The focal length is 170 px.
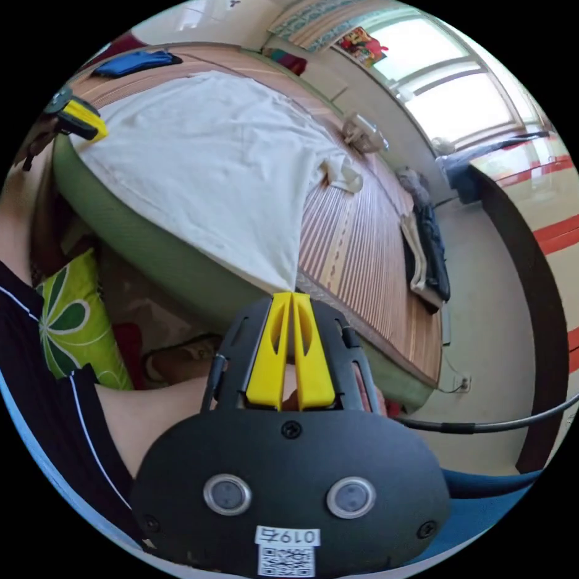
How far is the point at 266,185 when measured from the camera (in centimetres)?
26.5

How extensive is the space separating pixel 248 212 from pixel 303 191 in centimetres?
13.7

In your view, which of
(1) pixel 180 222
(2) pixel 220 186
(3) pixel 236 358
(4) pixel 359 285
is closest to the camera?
(3) pixel 236 358

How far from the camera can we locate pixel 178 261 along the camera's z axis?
214mm

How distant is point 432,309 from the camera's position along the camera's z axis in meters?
0.66

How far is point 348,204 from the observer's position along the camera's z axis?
1.413 feet

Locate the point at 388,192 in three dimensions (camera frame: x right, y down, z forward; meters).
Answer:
(0.541, -0.539, 0.780)

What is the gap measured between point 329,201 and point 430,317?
76.5 cm

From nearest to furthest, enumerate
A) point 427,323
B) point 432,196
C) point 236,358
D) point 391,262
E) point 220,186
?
point 236,358 < point 220,186 < point 391,262 < point 427,323 < point 432,196

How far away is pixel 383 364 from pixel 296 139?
25.27 inches

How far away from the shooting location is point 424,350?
0.57 m

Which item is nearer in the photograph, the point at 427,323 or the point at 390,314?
the point at 390,314

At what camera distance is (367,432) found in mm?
39

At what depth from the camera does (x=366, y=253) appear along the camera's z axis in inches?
16.10

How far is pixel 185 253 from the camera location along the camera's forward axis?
0.21 metres

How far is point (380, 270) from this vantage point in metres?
0.44

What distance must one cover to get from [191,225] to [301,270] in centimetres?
17.6

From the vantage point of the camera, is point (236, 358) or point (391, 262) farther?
point (391, 262)

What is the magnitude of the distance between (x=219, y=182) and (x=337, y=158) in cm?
40.9

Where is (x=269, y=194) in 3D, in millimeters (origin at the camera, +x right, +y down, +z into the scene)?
(-34, -156, 259)

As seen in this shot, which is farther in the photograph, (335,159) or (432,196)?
(432,196)

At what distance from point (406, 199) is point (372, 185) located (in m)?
0.82

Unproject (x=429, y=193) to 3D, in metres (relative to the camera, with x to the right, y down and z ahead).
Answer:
(1.443, -1.013, 1.288)
